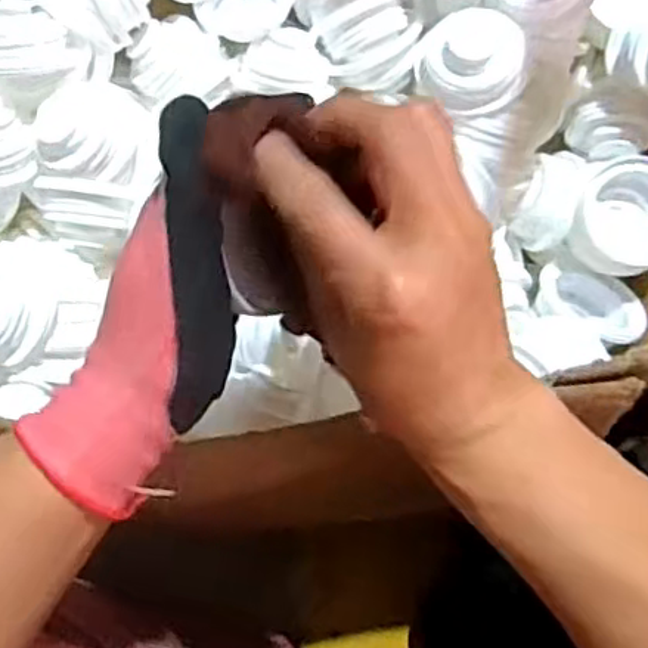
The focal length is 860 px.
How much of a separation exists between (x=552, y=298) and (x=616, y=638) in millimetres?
336

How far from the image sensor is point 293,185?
11.56 inches

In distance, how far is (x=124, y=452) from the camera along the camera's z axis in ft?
1.04

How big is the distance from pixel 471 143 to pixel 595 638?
342 millimetres

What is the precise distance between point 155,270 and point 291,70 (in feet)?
1.10

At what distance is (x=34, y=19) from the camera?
0.52 meters

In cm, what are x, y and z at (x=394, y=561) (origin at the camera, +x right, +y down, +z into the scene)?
(5.6, 21.1, 83.1)

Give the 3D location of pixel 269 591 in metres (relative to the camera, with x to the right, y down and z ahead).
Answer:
(-0.057, 0.247, 0.839)

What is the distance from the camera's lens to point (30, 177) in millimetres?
540

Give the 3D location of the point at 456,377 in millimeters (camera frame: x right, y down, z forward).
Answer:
(43, 17, 313)

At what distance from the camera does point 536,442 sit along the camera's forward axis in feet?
1.09

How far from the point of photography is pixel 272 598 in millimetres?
840

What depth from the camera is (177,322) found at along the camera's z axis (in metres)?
0.30

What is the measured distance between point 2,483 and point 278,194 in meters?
0.14

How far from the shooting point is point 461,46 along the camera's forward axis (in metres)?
0.57

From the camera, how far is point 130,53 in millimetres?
577
